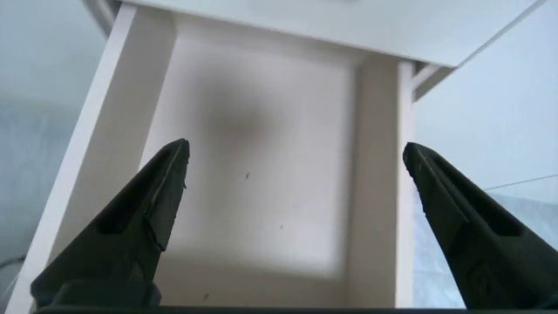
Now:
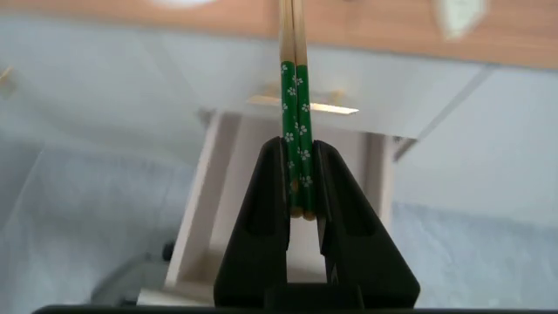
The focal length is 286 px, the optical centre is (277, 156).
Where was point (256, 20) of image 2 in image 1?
out of view
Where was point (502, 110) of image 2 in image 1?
out of view
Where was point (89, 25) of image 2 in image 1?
out of view
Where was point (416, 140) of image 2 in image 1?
[454, 69]
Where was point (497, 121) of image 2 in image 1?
out of view
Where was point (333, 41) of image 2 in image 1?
out of view
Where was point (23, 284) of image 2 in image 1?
out of view
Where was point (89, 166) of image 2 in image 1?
out of view
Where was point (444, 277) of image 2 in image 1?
[418, 259]
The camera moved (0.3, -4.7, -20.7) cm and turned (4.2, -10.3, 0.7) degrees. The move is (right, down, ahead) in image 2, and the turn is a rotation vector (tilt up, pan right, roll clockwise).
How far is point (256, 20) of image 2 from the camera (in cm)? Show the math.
Match in image 1: out of view, so can't triangulate
Estimated depth ≈ 29.9 cm
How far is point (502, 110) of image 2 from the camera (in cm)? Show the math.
Match in image 1: out of view, so can't triangulate
Estimated depth ≈ 35.1 cm
